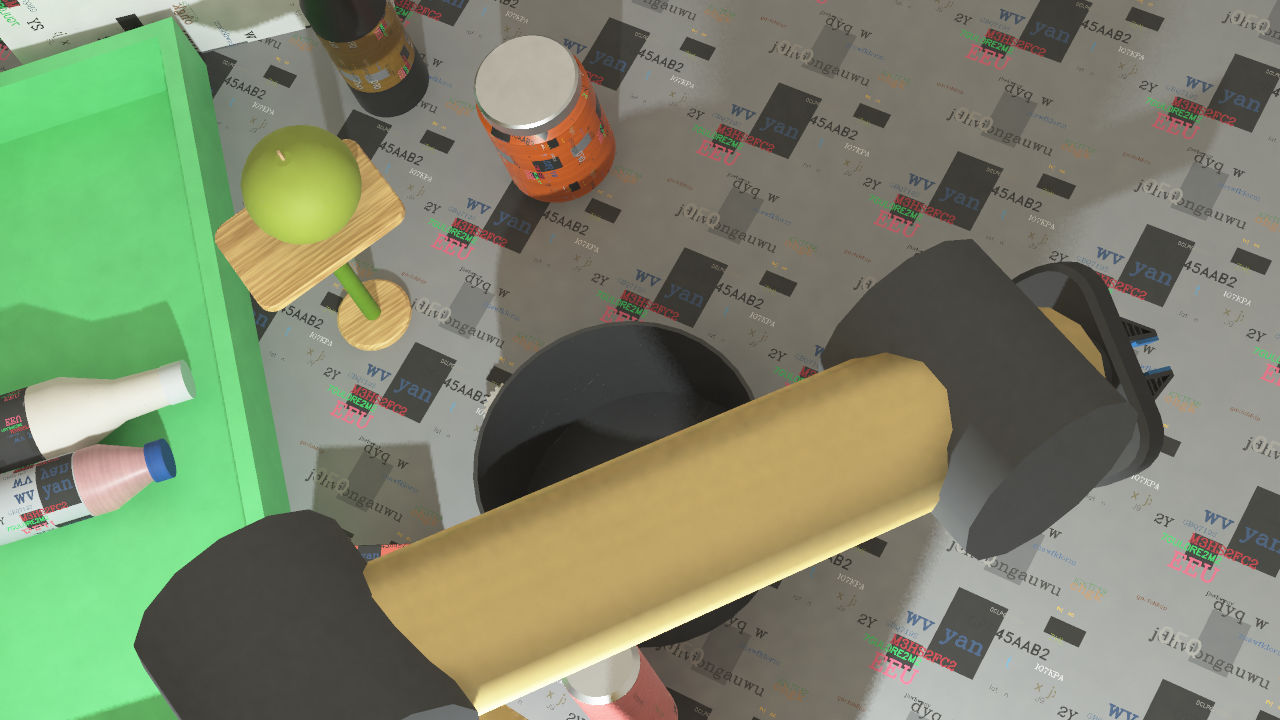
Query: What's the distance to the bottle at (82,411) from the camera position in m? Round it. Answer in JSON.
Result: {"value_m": 1.9}
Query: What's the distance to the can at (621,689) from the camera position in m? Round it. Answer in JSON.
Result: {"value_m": 1.7}
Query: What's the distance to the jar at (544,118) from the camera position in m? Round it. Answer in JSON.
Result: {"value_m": 1.9}
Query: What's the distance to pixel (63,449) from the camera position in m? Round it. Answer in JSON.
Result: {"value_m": 1.9}
